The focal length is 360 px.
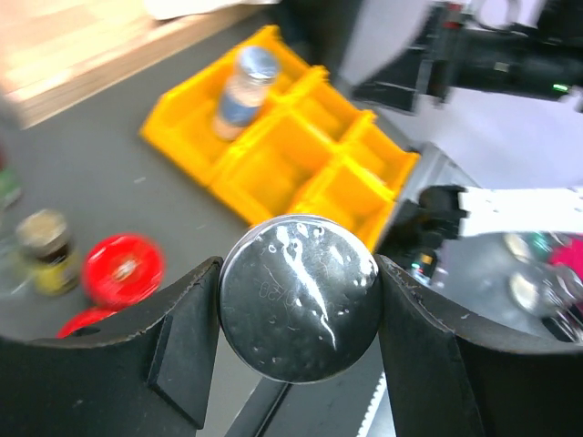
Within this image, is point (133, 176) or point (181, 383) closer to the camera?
point (181, 383)

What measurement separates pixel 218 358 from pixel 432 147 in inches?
26.76

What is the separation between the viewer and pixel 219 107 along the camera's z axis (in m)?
0.539

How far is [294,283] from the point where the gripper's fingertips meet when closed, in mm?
34

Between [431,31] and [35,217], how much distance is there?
0.377 m

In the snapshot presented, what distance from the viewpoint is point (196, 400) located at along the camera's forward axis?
105mm

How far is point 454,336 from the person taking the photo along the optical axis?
0.226 feet

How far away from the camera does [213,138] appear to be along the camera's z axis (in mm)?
577

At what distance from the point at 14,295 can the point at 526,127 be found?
88.4 centimetres

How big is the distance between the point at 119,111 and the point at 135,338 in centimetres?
54.2

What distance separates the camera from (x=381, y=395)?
0.522m

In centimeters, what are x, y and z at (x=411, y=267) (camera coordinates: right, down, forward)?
(20.8, 8.7, 64.3)

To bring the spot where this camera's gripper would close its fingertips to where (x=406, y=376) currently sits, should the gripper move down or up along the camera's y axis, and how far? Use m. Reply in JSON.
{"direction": "down", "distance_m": 0.024}

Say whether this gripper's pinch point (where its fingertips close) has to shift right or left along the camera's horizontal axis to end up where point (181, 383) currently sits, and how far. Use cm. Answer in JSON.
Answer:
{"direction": "left", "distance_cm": 3.1}

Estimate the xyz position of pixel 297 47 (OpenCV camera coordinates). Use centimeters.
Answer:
(0.3, -36.1, 74.7)

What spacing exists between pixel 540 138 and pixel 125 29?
2.637 feet

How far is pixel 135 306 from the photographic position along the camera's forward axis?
9.4 cm

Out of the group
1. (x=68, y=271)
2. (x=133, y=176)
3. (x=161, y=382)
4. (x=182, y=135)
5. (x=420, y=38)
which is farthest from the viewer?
(x=182, y=135)

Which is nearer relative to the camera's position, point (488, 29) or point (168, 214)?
point (488, 29)

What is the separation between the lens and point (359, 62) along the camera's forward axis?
0.809m

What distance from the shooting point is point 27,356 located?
4.4 centimetres

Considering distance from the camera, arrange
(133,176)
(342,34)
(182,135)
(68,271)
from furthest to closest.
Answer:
1. (342,34)
2. (182,135)
3. (133,176)
4. (68,271)

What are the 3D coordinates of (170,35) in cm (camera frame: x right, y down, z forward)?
(-20.2, -29.7, 56.9)

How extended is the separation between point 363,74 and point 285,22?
0.693ft

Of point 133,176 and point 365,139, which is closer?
point 133,176

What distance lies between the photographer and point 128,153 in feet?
1.656

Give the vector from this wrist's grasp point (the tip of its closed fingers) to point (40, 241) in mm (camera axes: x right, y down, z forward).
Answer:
(-206, -1, 133)
